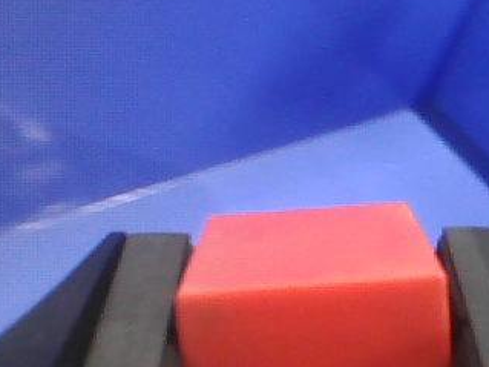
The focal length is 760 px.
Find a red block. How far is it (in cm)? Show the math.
Location: (315, 314)
Edge pixels: (182, 357), (447, 346)
Apparent size = sqrt((447 - 182)^2 + (357 - 346)^2) = 265 px
Actual size ≈ 3.2 cm
Distance from the camera = focal length * actual size / apparent size = 760 * 3.2 / 265 = 9.2 cm
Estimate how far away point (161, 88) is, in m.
0.422
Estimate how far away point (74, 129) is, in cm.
40.3
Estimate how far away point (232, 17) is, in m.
0.421
